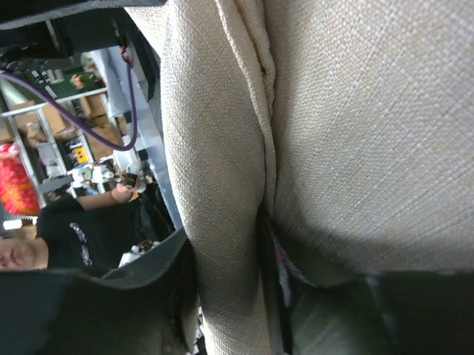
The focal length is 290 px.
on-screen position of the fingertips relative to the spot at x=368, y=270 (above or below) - above
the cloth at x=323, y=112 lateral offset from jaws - right 1 inch
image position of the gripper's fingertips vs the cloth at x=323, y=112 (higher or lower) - lower
